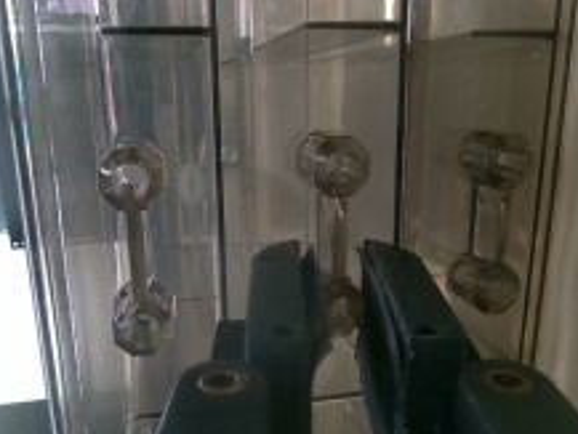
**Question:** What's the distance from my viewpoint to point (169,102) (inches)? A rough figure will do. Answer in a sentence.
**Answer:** Looking through the camera, point (169,102) is about 4in away.

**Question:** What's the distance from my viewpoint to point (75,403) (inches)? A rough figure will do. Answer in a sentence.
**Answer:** Looking through the camera, point (75,403) is about 4in away.

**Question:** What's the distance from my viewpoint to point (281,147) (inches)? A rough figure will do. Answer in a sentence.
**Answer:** Looking through the camera, point (281,147) is about 4in away.

